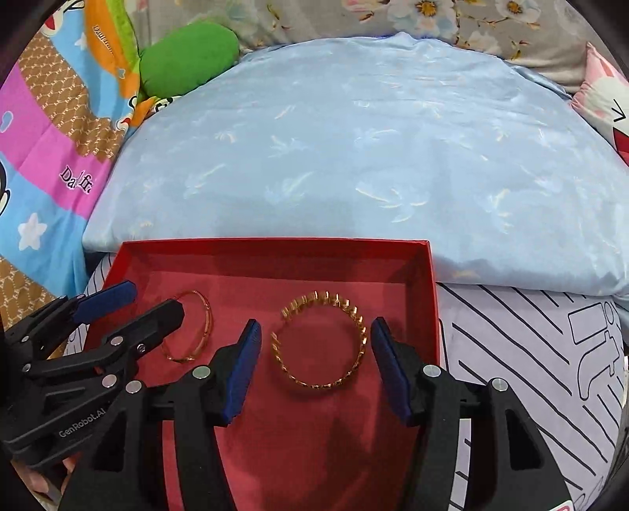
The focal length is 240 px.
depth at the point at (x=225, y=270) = 17.4 cm
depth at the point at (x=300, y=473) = 10.5 cm
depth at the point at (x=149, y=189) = 22.5 cm
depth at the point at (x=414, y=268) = 13.5 cm
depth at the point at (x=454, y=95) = 24.6 cm
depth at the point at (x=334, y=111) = 23.8 cm
